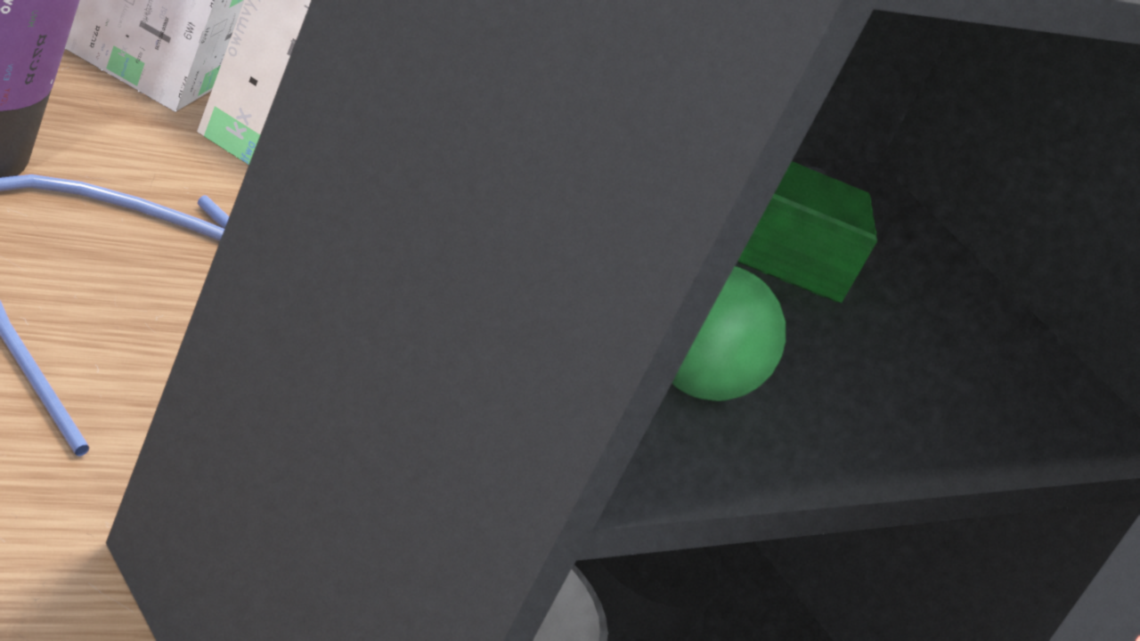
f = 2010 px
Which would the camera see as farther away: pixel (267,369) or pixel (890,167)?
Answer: Pixel (890,167).
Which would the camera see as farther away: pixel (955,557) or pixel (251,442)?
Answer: Pixel (955,557).
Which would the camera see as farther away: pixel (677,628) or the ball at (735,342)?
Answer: Pixel (677,628).
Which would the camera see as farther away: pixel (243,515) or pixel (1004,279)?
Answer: Pixel (1004,279).
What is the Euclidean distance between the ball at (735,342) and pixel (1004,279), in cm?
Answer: Around 21.7 centimetres.
